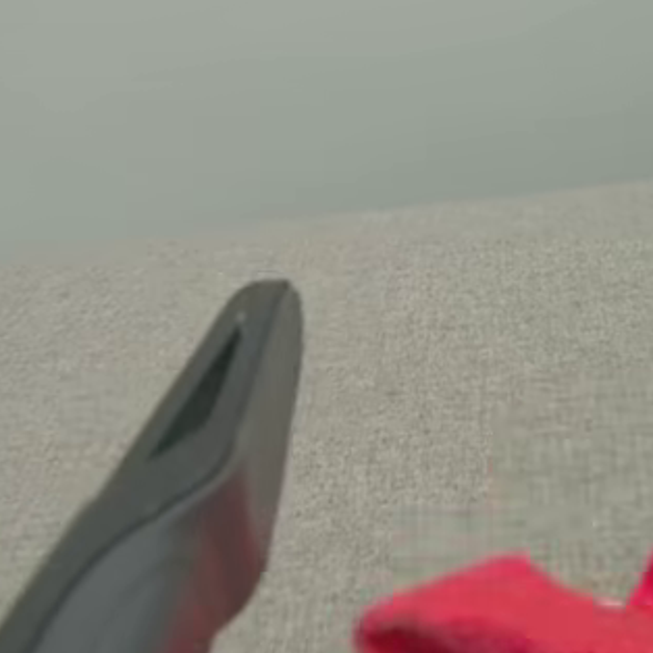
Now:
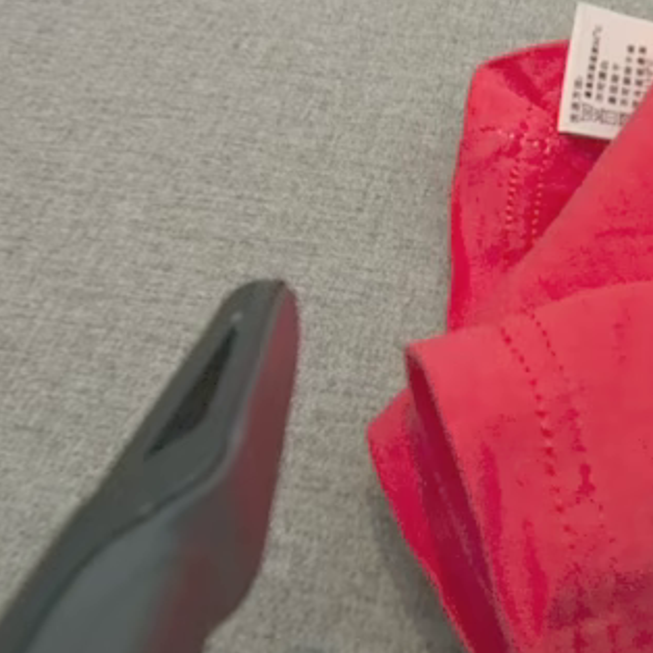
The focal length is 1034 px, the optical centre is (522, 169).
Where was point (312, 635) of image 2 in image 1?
out of view
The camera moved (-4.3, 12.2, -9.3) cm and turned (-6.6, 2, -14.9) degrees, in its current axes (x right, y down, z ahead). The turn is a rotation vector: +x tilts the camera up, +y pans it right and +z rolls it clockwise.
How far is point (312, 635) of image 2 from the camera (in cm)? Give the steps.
Same point in image 1: out of view, so can't triangulate
Depth by eye ~ 14.5 cm
